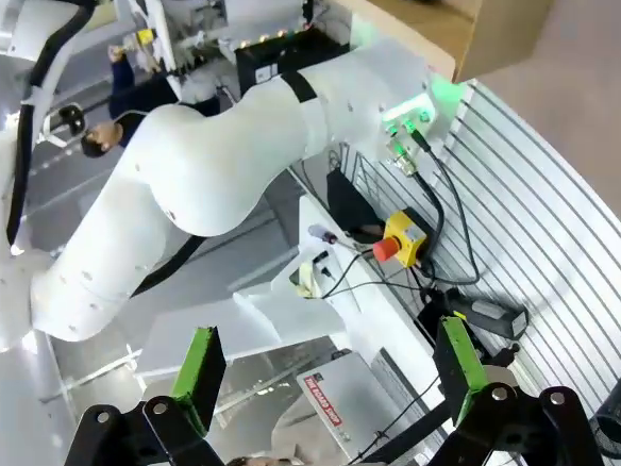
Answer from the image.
Give the depth of the spot at x=557, y=368 relative to the camera. Tell me briefly.
Answer: The spot at x=557, y=368 sits 0.509 metres from the camera.
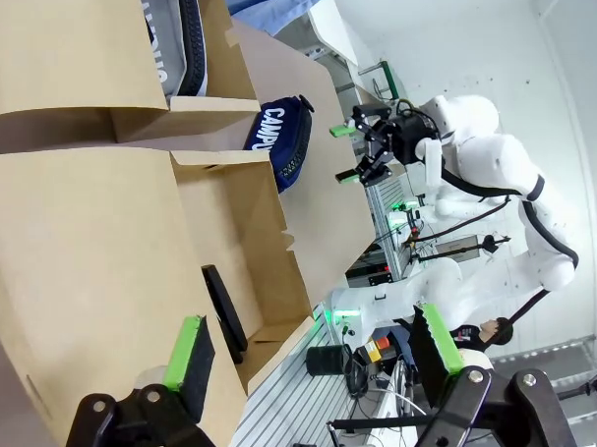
Give the depth of the spot at x=356, y=368 relative to the camera. Tell me briefly.
Answer: The spot at x=356, y=368 sits 1.088 metres from the camera.
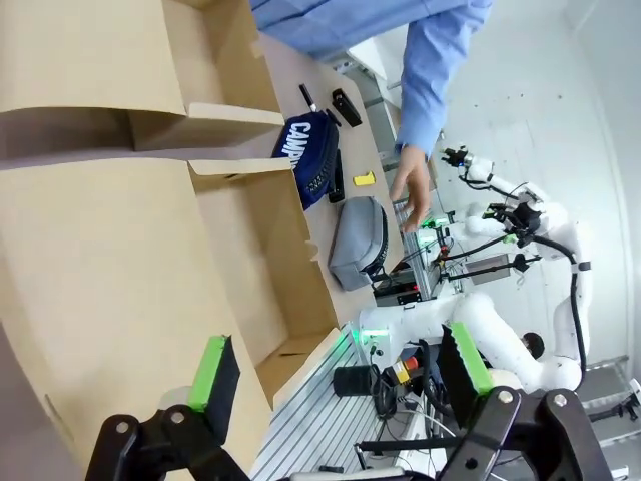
Give the depth of the spot at x=386, y=326 relative to the camera. Tell me briefly.
Answer: The spot at x=386, y=326 sits 1.025 metres from the camera.
